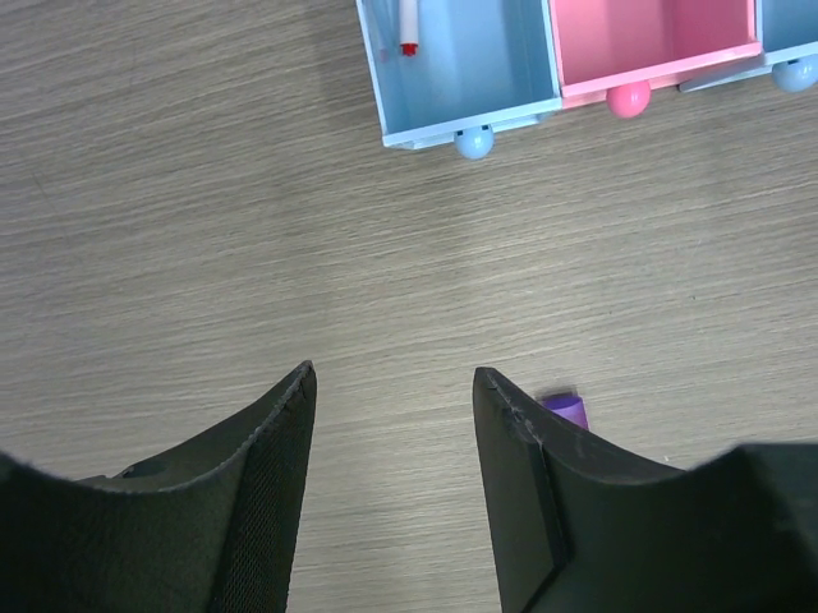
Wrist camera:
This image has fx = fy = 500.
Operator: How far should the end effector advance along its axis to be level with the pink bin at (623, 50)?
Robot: 18 centimetres.
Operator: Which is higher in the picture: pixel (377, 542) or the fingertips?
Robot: The fingertips.
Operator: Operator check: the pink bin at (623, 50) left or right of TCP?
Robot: Right.
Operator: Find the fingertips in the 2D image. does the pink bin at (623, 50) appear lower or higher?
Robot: Higher.
